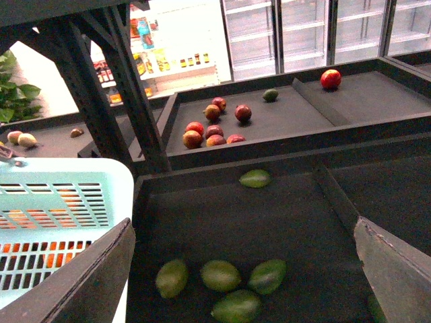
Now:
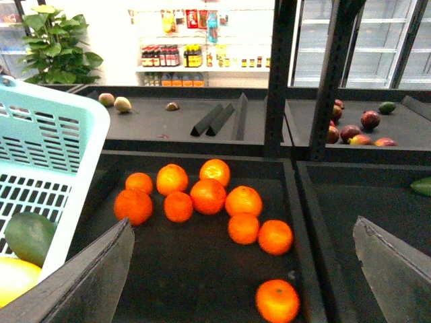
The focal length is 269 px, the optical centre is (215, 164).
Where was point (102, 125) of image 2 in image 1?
[125, 185]
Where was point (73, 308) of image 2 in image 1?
on the gripper
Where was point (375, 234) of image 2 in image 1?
on the gripper
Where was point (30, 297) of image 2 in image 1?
on the gripper
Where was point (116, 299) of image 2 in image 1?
on the gripper
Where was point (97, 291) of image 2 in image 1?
on the gripper
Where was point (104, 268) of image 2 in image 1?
on the gripper
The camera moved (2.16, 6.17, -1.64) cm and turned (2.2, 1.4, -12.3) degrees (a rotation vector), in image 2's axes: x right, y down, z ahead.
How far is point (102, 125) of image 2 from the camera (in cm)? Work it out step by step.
Match in image 1: (125, 185)
Lens distortion: small
Corrected for the turn = (125, 185) rotated by (-2.2, -1.4, 12.3) degrees = (114, 175)
Shift in y = 175 - 125 = 50 px
Pixels from centre = 175 - 164 = 11 px
Depth = (focal length * move down - pixels from centre * move ahead) / shift = (269 * 6.17 - 11 * (-1.64)) / 50 = (1659.73 - (-18.04)) / 50 = 1677.77 / 50 = 33.6 cm
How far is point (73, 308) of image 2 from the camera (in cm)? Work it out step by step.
Match in image 1: it moves with the camera, so can't triangulate
Estimated depth: about 6.6 cm
